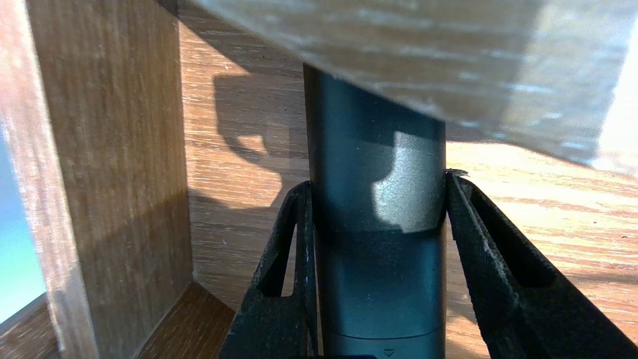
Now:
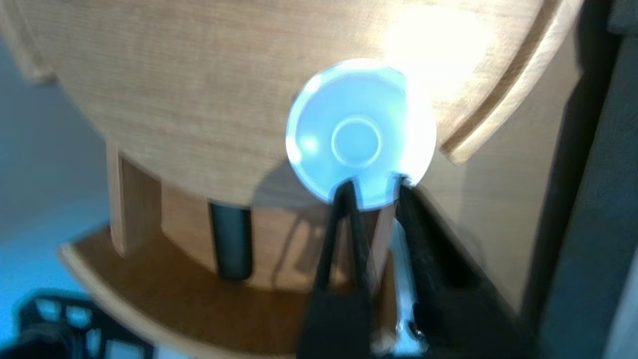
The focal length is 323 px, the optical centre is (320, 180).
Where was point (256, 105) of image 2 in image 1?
out of view
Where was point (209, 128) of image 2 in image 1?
out of view
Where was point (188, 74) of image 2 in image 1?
out of view
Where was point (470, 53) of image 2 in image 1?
out of view
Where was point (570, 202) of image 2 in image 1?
out of view
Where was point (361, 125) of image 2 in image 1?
out of view
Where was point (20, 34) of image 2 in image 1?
out of view
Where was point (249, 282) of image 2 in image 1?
out of view
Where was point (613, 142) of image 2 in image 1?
out of view
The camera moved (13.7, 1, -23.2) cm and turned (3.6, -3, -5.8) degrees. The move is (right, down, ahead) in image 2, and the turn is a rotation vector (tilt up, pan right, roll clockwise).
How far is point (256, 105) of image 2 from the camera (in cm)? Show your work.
Same point in image 1: out of view, so can't triangulate
Depth by eye ≈ 23.1 cm
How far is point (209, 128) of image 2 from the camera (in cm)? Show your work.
Same point in image 1: out of view, so can't triangulate
Depth by eye ≈ 24.0 cm
